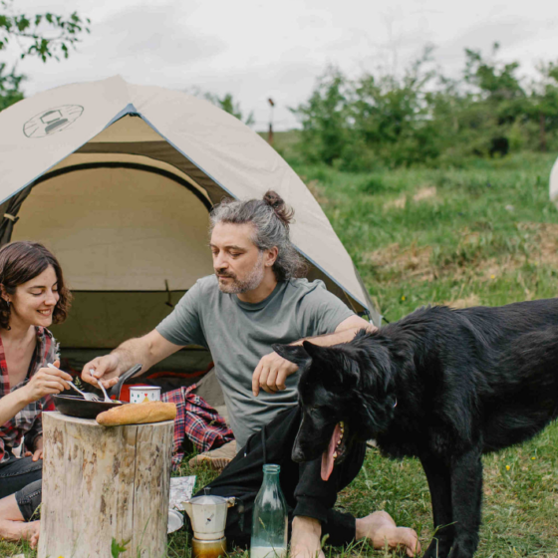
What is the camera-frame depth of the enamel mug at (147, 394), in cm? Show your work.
Edge pixels: (129, 393), (160, 393)
Real size across the view ≈ 11.2 cm
Size in pixels = 160 - 129 = 31 px
Focal length ≈ 670 px
Distance from the camera = focal length · real size / size in pixels = 670 · 11.2 / 31 = 242.1 cm
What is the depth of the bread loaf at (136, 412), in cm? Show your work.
Edge pixels: (96, 416), (176, 410)
Real size across the view ≈ 23.7 cm
Size in pixels = √((176 - 96)² + (416 - 410)²) = 80 px
Distance from the camera = focal length · real size / size in pixels = 670 · 23.7 / 80 = 198.5 cm
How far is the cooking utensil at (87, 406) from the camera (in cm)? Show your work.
Edge pixels: (52, 394), (116, 406)
Real size across the view ≈ 20.0 cm
Size in pixels = √((116 - 52)² + (406 - 394)²) = 65 px
Distance from the camera = focal length · real size / size in pixels = 670 · 20.0 / 65 = 206.2 cm
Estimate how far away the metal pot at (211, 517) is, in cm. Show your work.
Edge pixels: (182, 502), (234, 502)
Real size across the view ≈ 17.2 cm
Size in pixels = 234 - 182 = 52 px
Distance from the camera = focal length · real size / size in pixels = 670 · 17.2 / 52 = 221.6 cm
